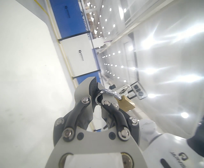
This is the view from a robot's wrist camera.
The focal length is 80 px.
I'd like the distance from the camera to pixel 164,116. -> About 442.3 centimetres from the camera.
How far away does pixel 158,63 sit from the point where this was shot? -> 381.0 centimetres from the camera.
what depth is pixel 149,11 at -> About 305.9 centimetres.
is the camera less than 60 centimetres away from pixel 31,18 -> Yes.
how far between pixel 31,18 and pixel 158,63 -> About 493.5 centimetres, straight-line.
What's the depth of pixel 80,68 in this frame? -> Roughly 307.7 centimetres.
